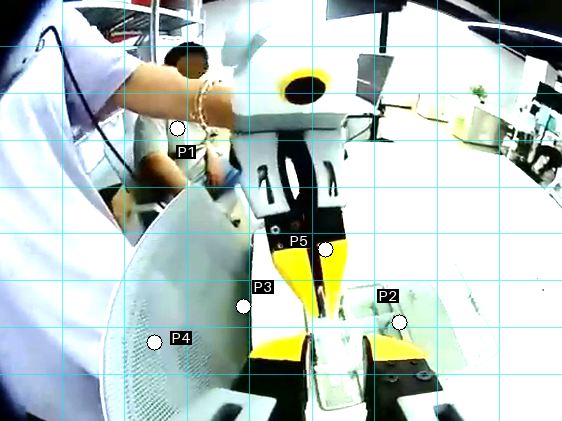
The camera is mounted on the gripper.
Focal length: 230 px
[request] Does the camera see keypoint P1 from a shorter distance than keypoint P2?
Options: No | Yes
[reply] No
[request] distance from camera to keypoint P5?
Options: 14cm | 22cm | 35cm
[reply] 14cm
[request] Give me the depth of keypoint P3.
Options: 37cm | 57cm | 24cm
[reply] 37cm
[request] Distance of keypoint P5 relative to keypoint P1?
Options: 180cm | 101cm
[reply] 101cm
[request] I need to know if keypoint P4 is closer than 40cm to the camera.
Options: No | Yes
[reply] Yes
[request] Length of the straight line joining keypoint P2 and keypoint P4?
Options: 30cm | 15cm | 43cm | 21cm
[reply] 30cm
